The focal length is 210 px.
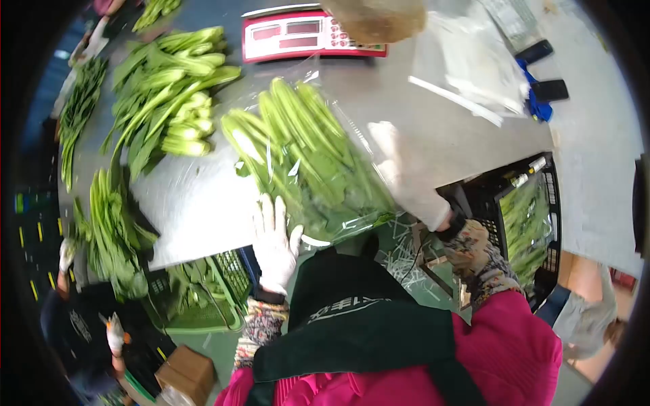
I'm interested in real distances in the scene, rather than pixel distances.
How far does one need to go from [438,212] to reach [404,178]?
77 mm

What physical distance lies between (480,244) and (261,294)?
388 mm

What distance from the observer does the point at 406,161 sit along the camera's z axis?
268mm

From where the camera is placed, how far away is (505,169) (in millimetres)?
503

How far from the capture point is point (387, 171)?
0.276 meters

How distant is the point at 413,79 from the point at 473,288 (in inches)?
17.03

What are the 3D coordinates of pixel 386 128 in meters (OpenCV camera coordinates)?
(0.079, -0.111, 0.274)

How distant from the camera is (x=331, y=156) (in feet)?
1.124

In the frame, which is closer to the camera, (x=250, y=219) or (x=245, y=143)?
(x=245, y=143)

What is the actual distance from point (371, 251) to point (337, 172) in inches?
37.51

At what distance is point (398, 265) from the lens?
1238mm

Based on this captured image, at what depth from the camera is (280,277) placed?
35.7cm

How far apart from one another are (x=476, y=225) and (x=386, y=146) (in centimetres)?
19.5

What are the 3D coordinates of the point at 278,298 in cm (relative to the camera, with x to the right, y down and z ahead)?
(-9.4, 16.3, 33.4)

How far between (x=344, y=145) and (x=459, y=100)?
0.311 metres

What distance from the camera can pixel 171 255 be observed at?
383 millimetres

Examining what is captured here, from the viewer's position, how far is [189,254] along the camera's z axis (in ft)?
1.263

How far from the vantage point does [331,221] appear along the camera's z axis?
0.374 meters

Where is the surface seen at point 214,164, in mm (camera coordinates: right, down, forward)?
(-243, -86, 378)
